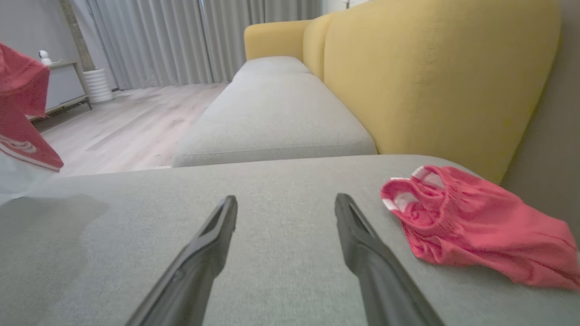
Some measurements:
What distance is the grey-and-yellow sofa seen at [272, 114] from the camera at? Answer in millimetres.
The depth is 739 millimetres.

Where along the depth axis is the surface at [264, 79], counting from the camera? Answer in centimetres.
130.4 centimetres.

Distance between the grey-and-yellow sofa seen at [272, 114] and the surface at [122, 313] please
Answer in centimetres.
It comes to 61.7 centimetres.

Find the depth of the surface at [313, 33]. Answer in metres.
The depth is 1.848 metres.

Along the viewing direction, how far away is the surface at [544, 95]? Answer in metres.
About 0.533 metres.

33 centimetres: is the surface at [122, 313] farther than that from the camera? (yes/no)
no

